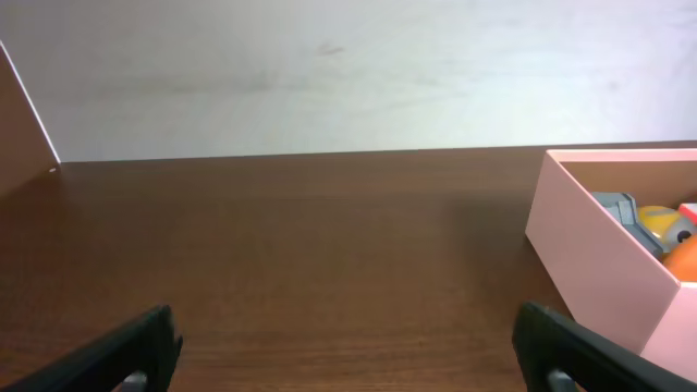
Query: What left-right shift would put the TCP in line with the yellow toy at 667,223 in mm? Return JSON. Positive means right.
Result: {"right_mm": 286}
Query: What's the depth to the yellow toy at 667,223 in mm? Return JSON.
Result: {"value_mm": 315}
